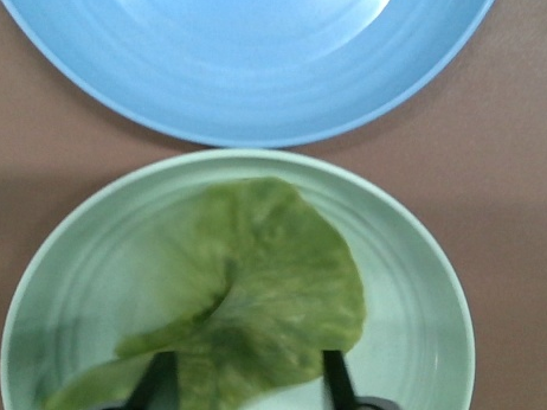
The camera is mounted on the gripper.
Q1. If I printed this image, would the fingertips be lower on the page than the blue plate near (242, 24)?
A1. Yes.

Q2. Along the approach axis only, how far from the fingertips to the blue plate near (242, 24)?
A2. It's 1.4 inches.

